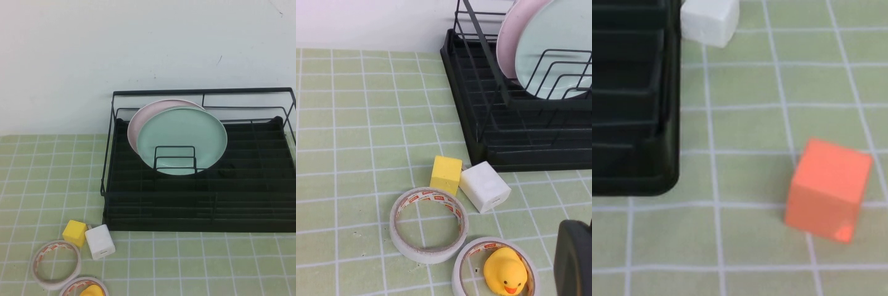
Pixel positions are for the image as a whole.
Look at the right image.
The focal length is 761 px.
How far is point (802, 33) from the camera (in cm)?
58.3
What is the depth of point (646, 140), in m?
0.438
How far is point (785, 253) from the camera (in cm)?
43.0
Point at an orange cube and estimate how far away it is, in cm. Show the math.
Pixel: (829, 189)
Edge pixels: (815, 234), (838, 146)
Span in the image = sqrt((838 - 815)^2 + (234 - 146)^2) = 91 px
True span: about 5.2 cm
Distance = focal length * true span / span in the image = 761 * 5.2 / 91 = 43.5 cm
